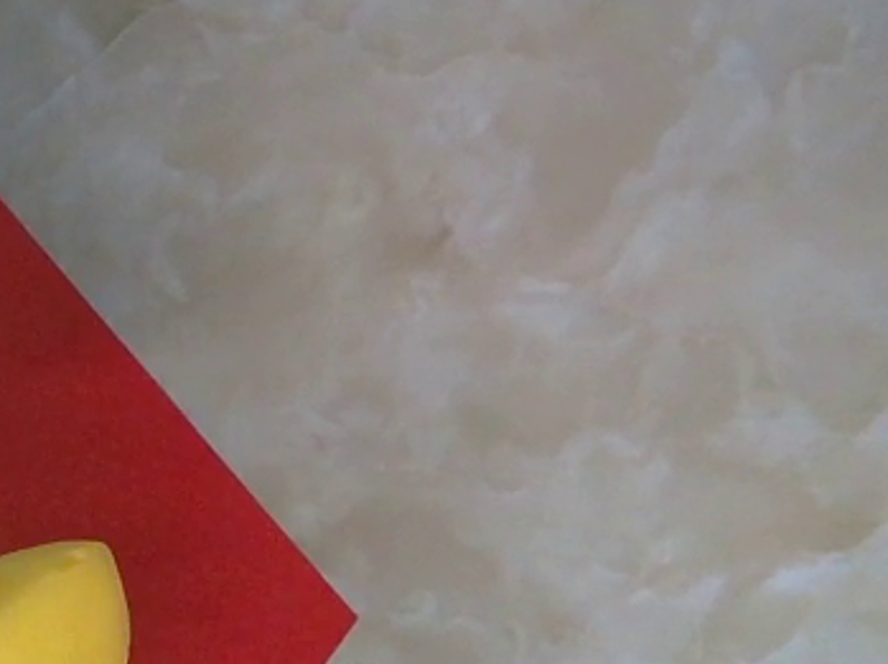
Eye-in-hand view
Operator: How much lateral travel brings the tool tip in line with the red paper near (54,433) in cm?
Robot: Left: 15.1 centimeters.
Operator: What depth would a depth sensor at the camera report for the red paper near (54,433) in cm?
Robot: 29.0 centimeters.
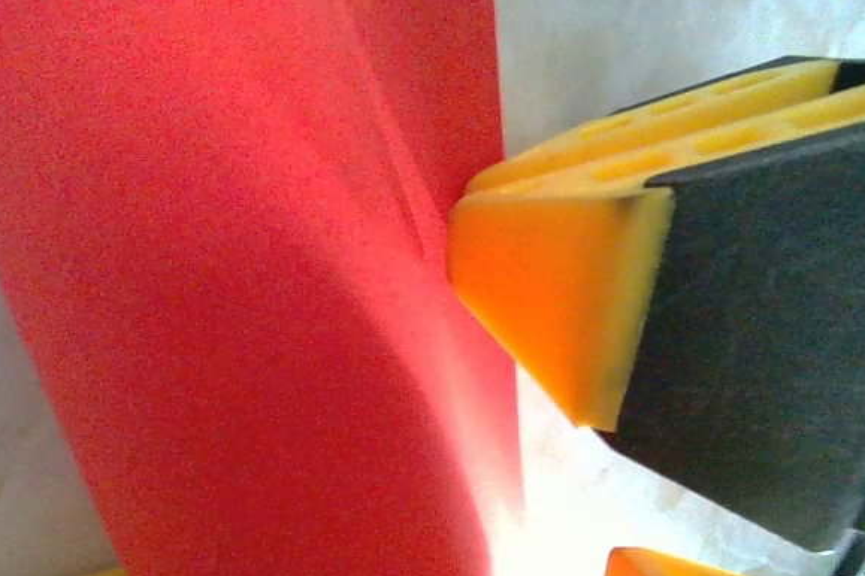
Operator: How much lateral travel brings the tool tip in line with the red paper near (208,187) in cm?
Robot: Left: 2.9 centimeters.
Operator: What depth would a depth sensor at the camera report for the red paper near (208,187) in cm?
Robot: 8.1 centimeters.
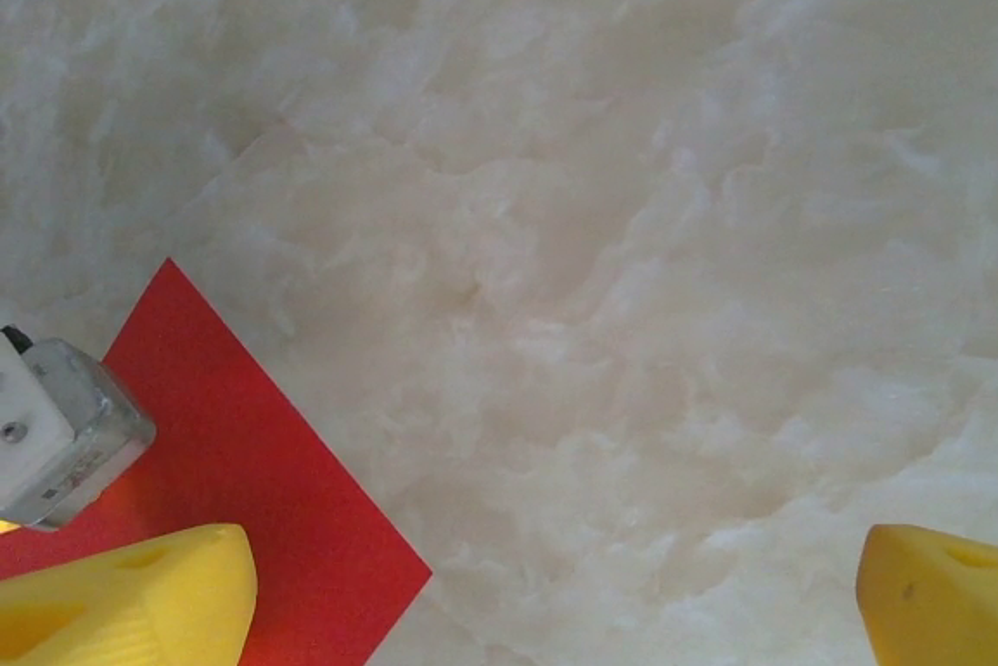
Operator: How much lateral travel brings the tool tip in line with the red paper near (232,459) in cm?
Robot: Left: 12.9 centimeters.
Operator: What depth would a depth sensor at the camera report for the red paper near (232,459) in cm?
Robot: 27.2 centimeters.
